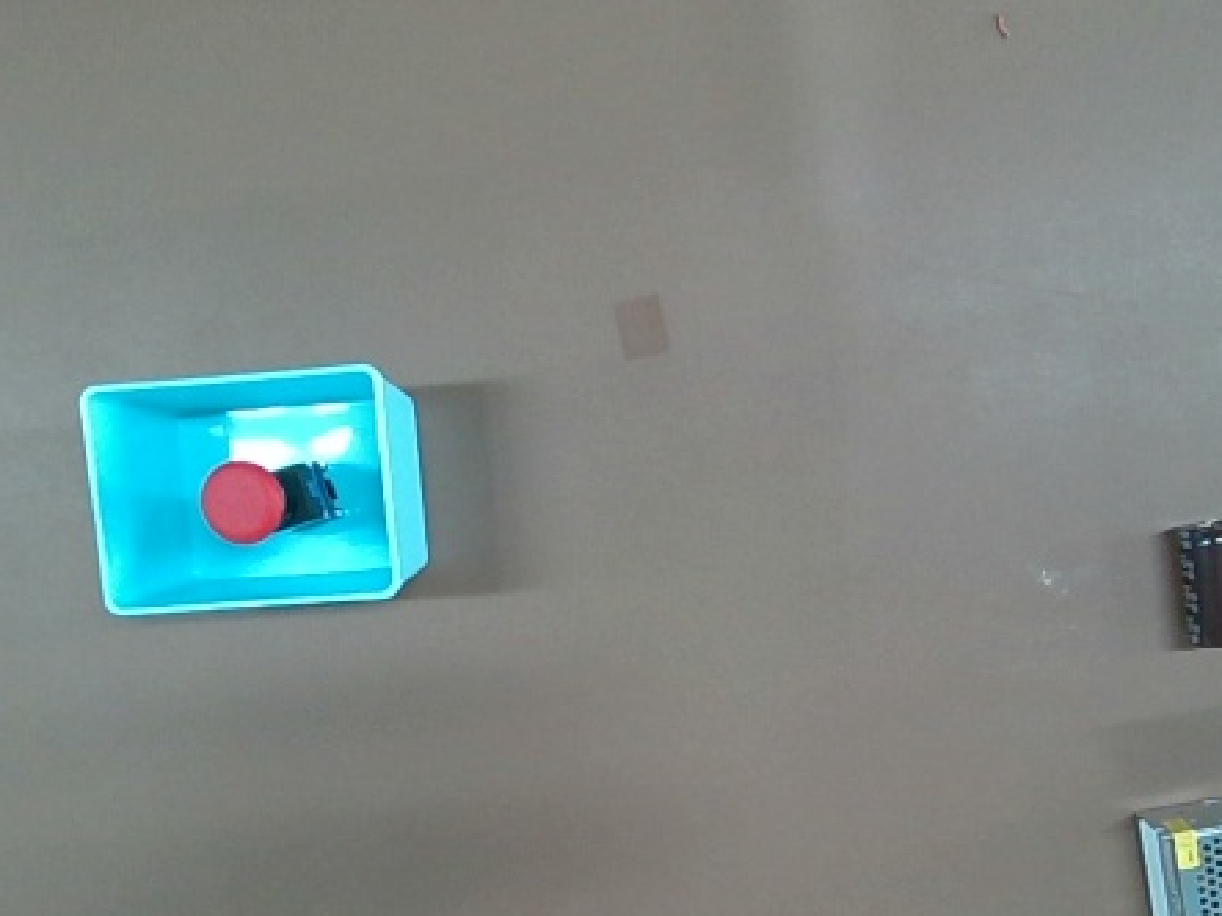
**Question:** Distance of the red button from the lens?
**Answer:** Its depth is about 48.8 centimeters.

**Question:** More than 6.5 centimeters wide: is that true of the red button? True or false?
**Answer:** False.

